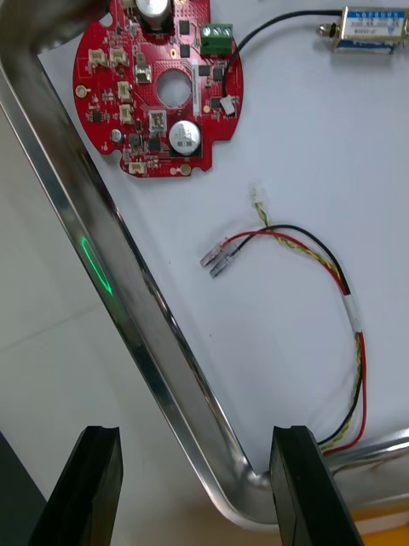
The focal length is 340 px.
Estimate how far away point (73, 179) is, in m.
0.185
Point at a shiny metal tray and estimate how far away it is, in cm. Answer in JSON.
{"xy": [377, 479], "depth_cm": 20.4}
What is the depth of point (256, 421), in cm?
22.4
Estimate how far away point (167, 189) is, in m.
0.197
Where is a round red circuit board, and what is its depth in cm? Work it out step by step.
Pixel: (142, 128)
Opposite edges: (73, 88), (243, 88)
Apparent span = 243 - 73 = 170 px
True span ≈ 9.0 cm
Distance = focal length × true span / apparent span = 340 × 9.0 / 170 = 18.0 cm
